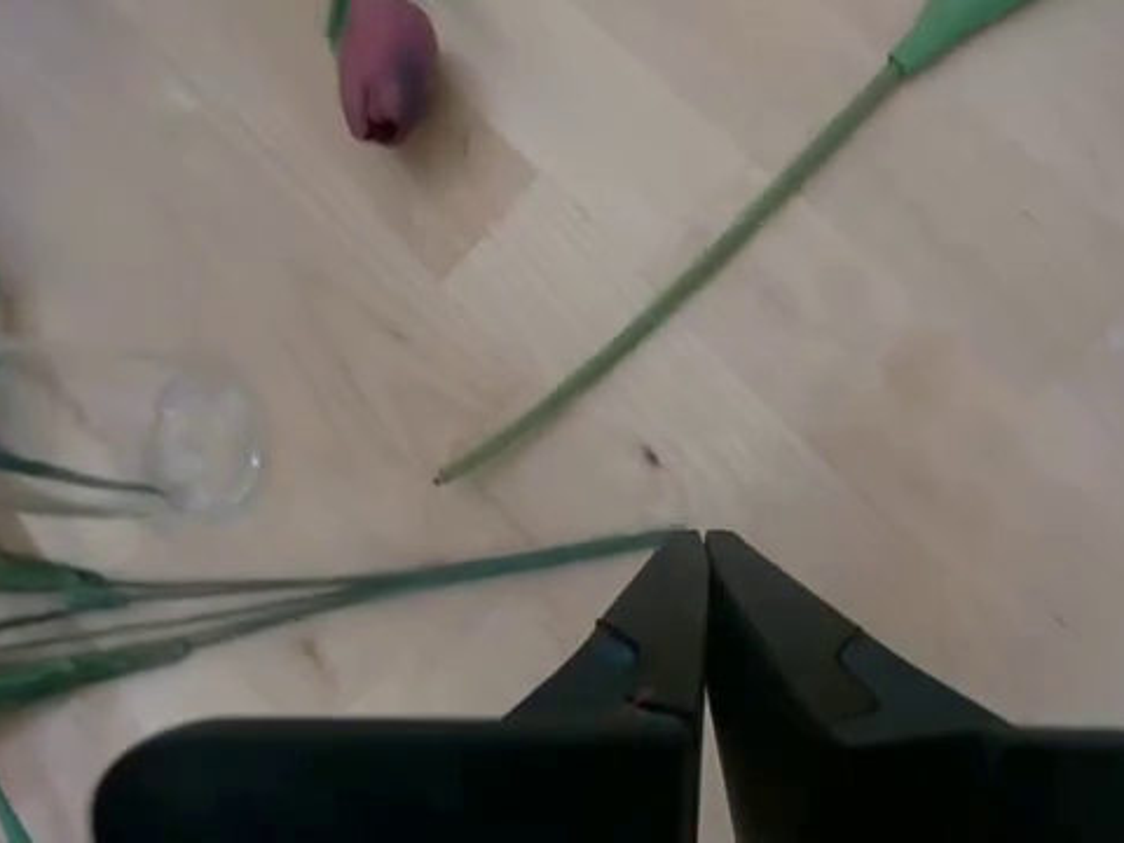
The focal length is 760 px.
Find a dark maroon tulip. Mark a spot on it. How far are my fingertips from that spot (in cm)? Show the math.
Where the fingertips would meet: at (708, 555), depth ≈ 10.9 cm
Dark maroon tulip: at (389, 48), depth ≈ 22.9 cm
Ahead = object depth - fingertip depth = 22.9 - 10.9 = 12.0 cm
Right of the fingertips ≈ -8.5 cm
Down from the fingertips ≈ -13.4 cm
Total distance = sqrt(ahead^2 + right^2 + down^2) = sqrt(12.0^2 + (-8.5)^2 + (-13.4)^2) = 19.9 cm
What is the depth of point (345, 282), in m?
0.258
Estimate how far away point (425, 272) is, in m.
0.249
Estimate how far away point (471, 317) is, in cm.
24.2
